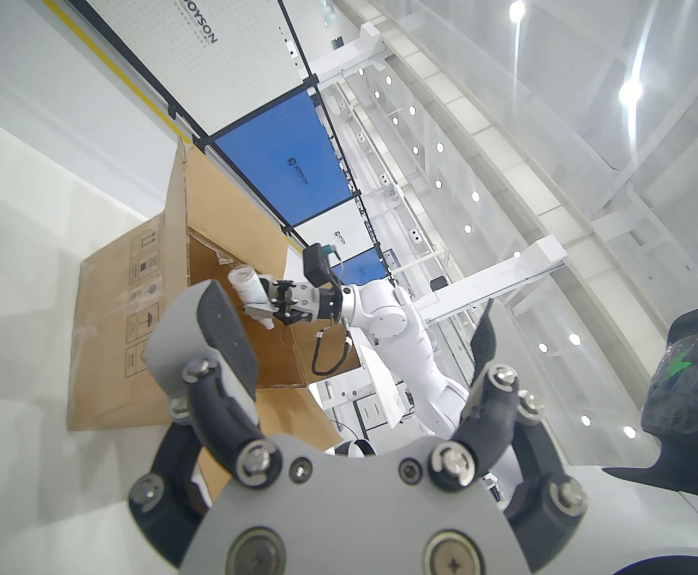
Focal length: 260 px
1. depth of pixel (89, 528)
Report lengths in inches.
9.4 inches
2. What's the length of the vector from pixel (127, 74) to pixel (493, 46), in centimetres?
600.0 centimetres
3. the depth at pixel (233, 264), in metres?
0.466 metres
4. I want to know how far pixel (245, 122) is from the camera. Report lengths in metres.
2.199 metres
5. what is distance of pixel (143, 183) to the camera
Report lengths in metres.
1.401 metres
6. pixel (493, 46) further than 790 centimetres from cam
nope
